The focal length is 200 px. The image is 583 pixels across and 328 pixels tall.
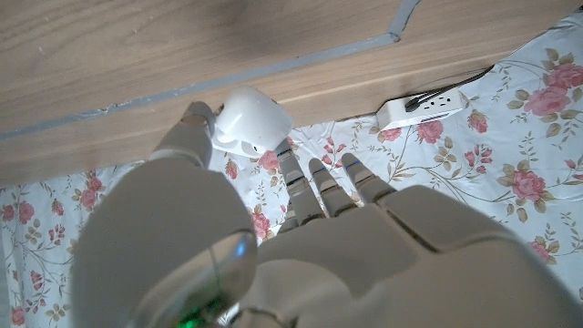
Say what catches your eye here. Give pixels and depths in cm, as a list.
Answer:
- case (250, 123): 12.3 cm

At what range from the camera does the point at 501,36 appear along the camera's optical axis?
0.858ft

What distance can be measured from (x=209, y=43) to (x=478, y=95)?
55.9 cm

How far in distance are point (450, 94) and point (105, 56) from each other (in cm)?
53.0

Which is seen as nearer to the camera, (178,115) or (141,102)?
(141,102)

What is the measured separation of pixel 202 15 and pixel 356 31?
14.7 cm

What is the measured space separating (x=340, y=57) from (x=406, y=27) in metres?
0.071

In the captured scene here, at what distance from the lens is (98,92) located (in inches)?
9.28

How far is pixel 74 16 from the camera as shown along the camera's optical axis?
0.476 ft

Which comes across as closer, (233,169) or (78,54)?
(78,54)

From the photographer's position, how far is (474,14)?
211 mm

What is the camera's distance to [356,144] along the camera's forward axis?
0.485 meters

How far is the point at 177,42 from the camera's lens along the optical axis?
183mm

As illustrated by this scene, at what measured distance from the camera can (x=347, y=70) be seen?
0.280 m

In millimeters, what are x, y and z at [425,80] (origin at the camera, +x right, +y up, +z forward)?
(246, 143, 358)

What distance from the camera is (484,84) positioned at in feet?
1.445

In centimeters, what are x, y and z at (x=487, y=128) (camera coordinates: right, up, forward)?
(43.7, 7.9, 44.1)

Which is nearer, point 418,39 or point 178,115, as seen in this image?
point 418,39
